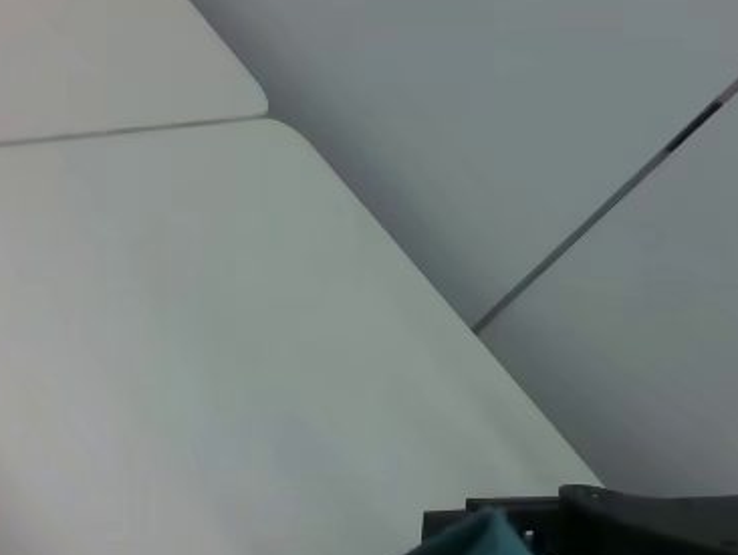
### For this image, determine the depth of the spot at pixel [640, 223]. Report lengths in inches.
30.6 in

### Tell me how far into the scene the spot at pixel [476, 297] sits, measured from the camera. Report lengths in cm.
83.8 cm

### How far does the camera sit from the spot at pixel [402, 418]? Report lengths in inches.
26.8 in

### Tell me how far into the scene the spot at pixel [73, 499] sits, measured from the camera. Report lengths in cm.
48.4 cm

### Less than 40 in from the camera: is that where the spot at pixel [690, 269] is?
yes

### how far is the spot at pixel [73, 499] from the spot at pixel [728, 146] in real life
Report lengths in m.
0.453 m

